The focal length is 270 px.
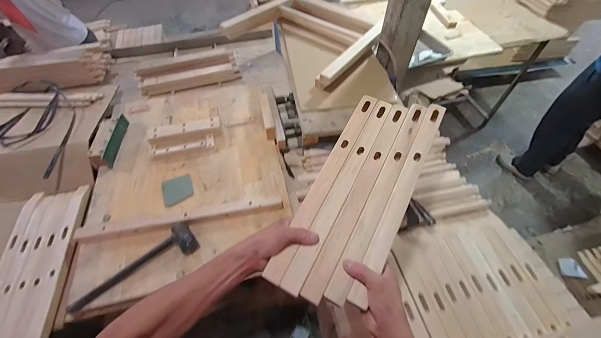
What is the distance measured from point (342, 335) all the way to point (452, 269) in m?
0.296

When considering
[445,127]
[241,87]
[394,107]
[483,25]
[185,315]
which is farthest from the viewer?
[445,127]

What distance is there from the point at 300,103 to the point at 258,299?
822 millimetres

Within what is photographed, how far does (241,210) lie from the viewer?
2.590ft

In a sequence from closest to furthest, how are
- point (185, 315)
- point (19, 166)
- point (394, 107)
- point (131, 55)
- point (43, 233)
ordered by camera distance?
point (185, 315), point (394, 107), point (43, 233), point (19, 166), point (131, 55)

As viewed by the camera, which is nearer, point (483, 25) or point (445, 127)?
point (483, 25)

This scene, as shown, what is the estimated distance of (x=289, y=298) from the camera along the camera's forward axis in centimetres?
134.8

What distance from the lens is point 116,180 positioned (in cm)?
88.4

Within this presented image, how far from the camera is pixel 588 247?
1306 millimetres

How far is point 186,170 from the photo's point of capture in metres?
0.906

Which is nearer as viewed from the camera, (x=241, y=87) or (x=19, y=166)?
(x=19, y=166)

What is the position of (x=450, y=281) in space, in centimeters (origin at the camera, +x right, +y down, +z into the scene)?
(34.1, 25.6, 61.4)

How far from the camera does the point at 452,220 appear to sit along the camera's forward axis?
69.8 cm

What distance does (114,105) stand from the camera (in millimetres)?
1102

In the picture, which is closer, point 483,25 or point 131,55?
point 131,55

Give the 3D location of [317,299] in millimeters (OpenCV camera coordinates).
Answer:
(26, 205, 423)

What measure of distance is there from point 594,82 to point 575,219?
0.849m

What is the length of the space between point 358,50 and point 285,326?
1.279 m

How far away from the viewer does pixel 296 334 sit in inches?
50.06

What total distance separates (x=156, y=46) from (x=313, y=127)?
3.436ft

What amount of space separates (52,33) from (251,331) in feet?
5.603

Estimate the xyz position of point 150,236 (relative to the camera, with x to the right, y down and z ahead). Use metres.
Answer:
(-0.420, 0.190, 0.756)

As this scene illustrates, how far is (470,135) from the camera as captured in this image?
80.31 inches
